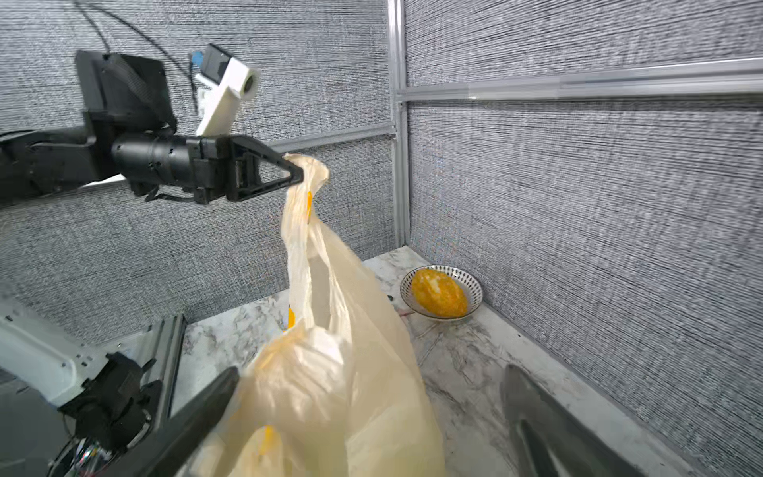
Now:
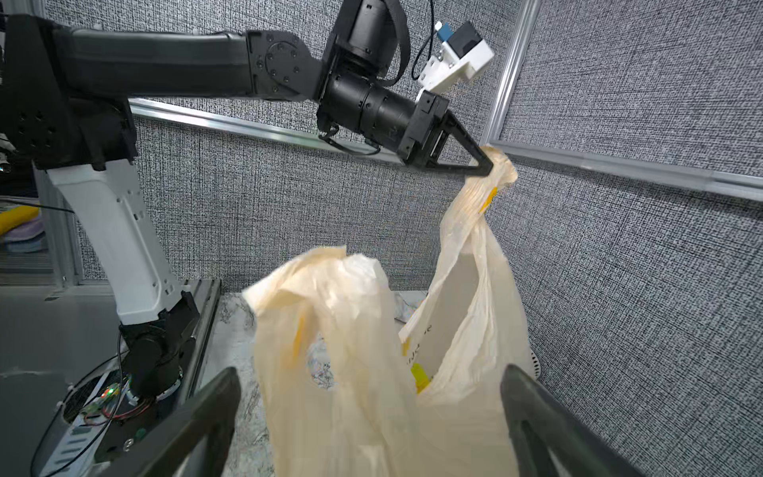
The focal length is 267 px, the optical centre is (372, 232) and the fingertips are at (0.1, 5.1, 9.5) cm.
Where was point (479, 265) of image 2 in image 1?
[325, 259]
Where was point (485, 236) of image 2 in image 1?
[322, 235]
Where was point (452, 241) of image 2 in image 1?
[295, 250]
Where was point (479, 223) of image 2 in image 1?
[312, 227]
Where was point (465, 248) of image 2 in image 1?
[310, 251]
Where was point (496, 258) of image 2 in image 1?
[339, 249]
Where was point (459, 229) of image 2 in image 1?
[298, 238]
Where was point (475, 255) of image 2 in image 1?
[320, 254]
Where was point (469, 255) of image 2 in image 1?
[316, 256]
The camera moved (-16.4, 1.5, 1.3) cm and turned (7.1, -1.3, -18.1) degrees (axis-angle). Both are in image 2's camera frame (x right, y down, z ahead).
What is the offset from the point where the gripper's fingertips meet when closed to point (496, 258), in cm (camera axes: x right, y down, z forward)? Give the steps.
Match in image 1: (339, 249)
Lens distortion: small
With the camera's turn undone = (339, 249) rotated by (-7.1, 1.3, 18.1) degrees = (336, 272)
Shift in x = 336 - 496 = -160 px
Pixels from centre = 336 - 372 = -36 px
Depth = (focal length * move right - pixels from centre * move ahead) / shift = (267 * (-16.4) - (-36) * 1.3) / (-160) = (-4378.8 - (-46.8)) / (-160) = -4332 / (-160) = 27.1 cm
Right of the camera = (x - centre x) * depth / focal length = (496 - 372) * 27.1 / 267 = 12.6 cm
Down from the camera = (y - centre y) * depth / focal length = (258 - 232) * 27.1 / 267 = 2.6 cm
From the fingertips = (right, down, depth) - fingertips = (12.6, 2.6, 27.1) - (0.1, 5.1, 9.5) = (12.5, -2.5, 17.6) cm
If I closed now, would that point be between the fingertips? no
